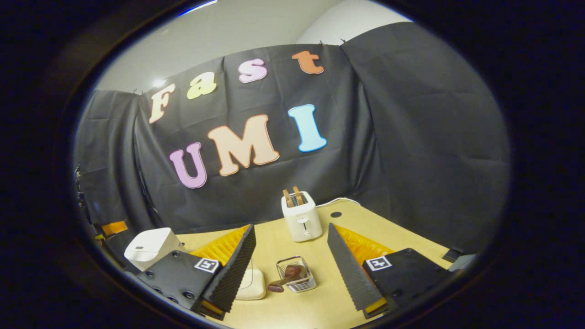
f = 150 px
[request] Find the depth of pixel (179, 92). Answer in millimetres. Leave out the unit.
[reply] 680
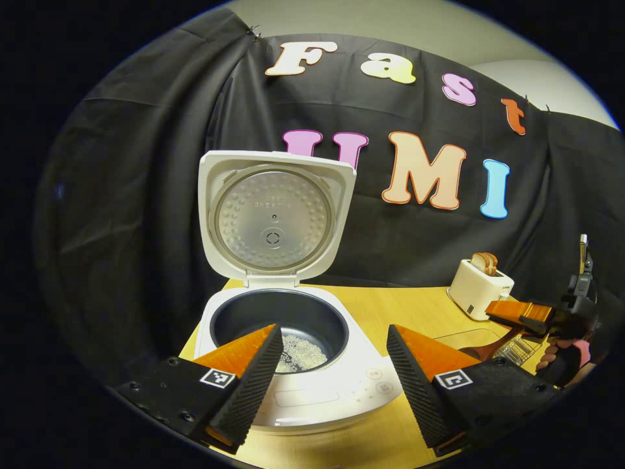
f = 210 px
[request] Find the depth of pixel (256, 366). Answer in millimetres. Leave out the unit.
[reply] 84
